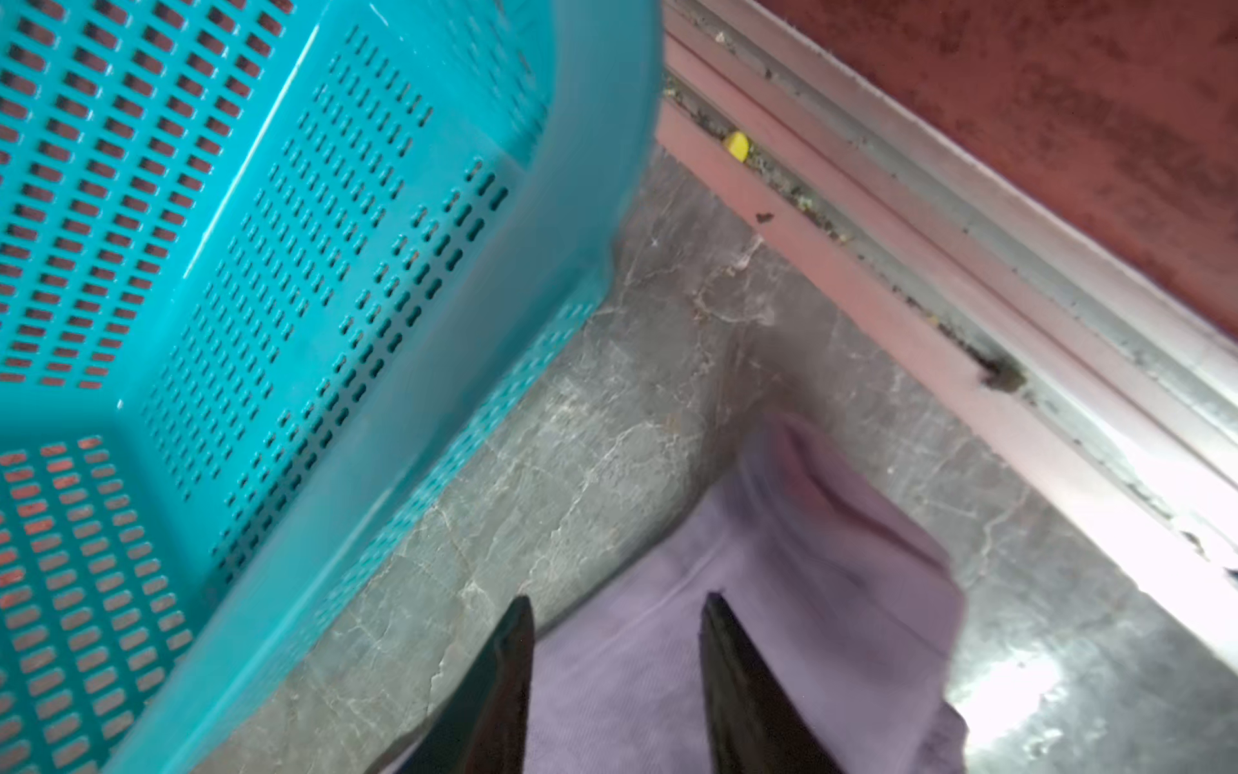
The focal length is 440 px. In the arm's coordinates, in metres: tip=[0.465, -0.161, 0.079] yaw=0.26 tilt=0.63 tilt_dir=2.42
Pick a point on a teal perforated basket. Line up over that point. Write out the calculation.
Teal perforated basket: at (315, 197)
Going straight down, the gripper lands at: (681, 542)
Offset right in the image ≈ -0.176 m
Offset up in the image ≈ 0.138 m
Image right, in the arm's axes = (cos(yaw), sin(yaw)) = (cos(0.26), sin(0.26)) = (0.966, 0.257)
Image up, in the arm's axes = (-sin(yaw), cos(yaw)) = (-0.257, 0.966)
Move = offset right × image right + offset up × image up = -0.176 × (0.966, 0.257) + 0.138 × (-0.257, 0.966) = (-0.205, 0.088) m
Target = tip + move = (0.465, -0.161) + (-0.205, 0.088) = (0.260, -0.073) m
Length of the move = √((-0.205)² + 0.088²) = 0.223 m
Lined up before moving (within 0.02 m)? 0.223 ≥ 0.02, so no
